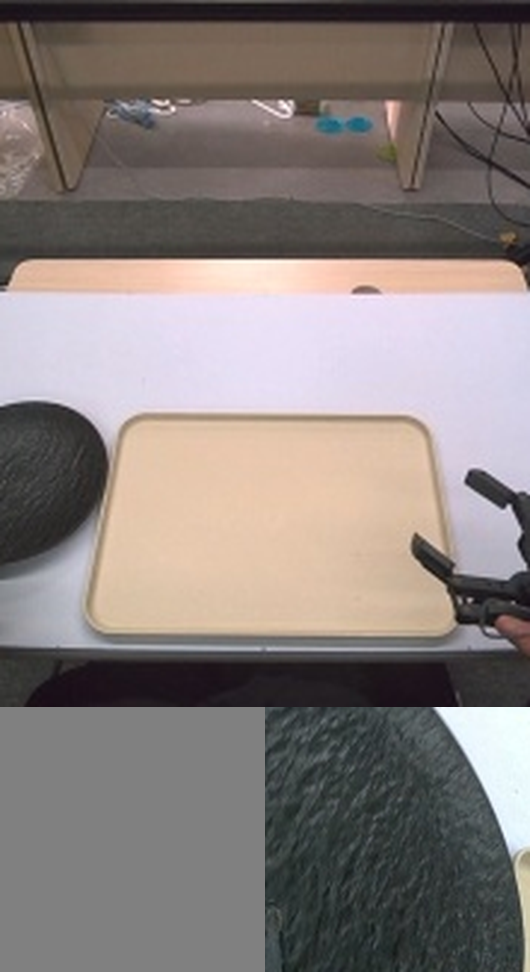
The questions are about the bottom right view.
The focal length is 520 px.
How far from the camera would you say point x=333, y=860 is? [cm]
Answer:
19.5 centimetres.
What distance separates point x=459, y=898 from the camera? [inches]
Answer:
9.2 inches.
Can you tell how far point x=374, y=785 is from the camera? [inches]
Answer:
9.1 inches.
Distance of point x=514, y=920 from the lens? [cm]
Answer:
24.3 centimetres.
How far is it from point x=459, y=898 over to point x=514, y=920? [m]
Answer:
0.032 metres.
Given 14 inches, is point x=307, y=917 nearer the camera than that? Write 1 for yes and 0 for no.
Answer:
1
